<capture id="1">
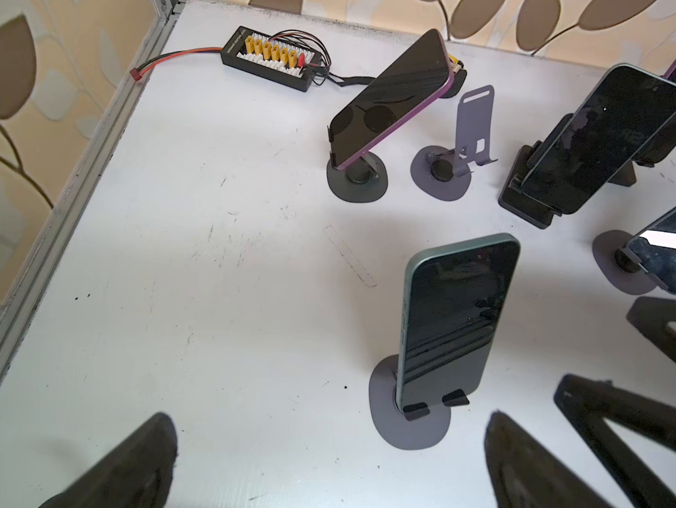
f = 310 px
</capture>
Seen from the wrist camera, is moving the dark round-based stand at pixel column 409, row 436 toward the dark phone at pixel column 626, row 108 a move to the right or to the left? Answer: right
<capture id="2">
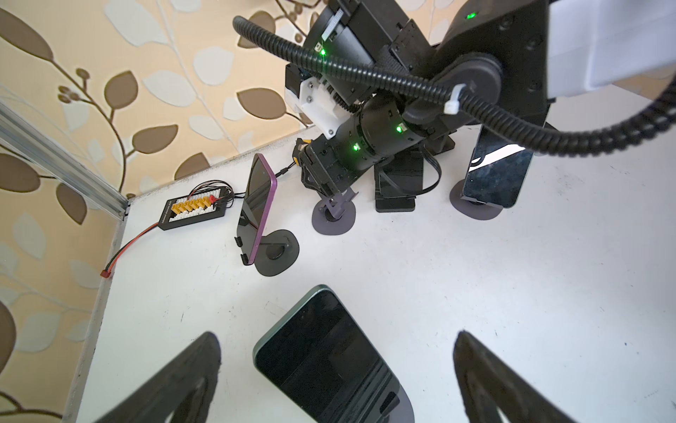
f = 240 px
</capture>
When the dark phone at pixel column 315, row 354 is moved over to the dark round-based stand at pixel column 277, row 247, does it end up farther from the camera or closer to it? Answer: farther
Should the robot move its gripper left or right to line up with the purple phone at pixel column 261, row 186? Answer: left
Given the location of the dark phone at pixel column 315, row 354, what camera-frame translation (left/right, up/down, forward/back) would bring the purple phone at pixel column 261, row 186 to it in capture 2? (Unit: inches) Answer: 3.3 to the right, 5.3 down, 5.1 back
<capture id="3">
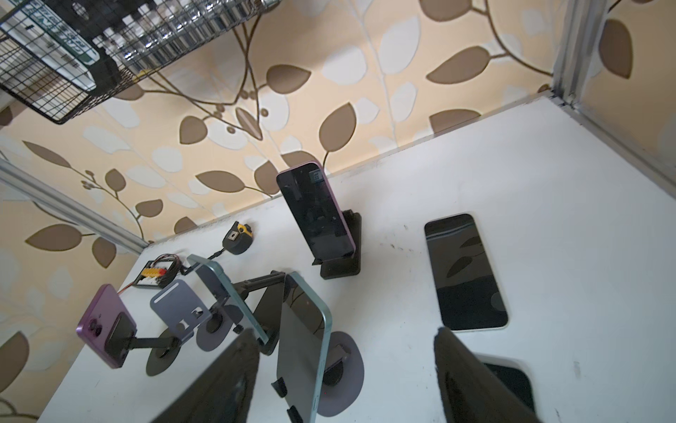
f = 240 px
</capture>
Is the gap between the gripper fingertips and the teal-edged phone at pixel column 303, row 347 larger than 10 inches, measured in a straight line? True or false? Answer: false
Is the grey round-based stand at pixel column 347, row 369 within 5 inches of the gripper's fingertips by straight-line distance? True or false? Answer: false
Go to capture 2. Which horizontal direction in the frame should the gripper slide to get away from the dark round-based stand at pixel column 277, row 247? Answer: right
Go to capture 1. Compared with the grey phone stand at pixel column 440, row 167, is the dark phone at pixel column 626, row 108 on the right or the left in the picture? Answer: right
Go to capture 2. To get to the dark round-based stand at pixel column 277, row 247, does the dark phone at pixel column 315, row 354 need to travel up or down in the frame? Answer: up
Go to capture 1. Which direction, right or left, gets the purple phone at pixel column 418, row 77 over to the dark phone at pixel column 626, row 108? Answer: right
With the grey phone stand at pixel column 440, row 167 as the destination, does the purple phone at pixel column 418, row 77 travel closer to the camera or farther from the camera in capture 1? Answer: farther
